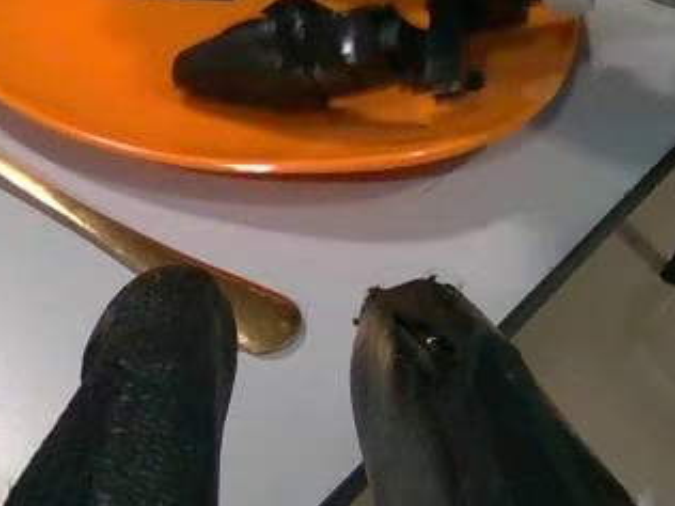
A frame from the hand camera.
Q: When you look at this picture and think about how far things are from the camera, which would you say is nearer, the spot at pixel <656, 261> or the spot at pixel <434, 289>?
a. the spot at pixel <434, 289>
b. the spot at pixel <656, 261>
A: a.
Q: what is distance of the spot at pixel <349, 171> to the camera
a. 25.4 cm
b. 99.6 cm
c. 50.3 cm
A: a.
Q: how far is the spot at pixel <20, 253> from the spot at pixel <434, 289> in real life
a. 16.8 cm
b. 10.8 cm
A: a.
